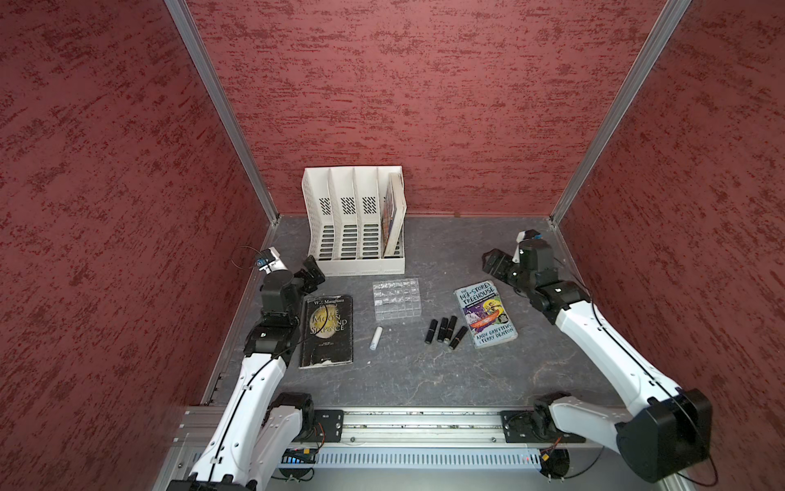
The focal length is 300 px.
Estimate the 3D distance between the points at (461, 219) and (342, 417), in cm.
83.3
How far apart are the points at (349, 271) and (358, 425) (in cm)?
46.2
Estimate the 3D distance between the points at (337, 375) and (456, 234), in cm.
66.8
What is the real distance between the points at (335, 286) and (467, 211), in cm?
63.2
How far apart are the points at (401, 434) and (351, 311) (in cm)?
37.2
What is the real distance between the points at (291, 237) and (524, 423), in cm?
98.3
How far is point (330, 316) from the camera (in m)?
0.932
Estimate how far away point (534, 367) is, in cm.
85.7
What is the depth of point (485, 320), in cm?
91.8
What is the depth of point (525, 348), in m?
0.891
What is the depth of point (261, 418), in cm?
47.6
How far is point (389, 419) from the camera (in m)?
0.772
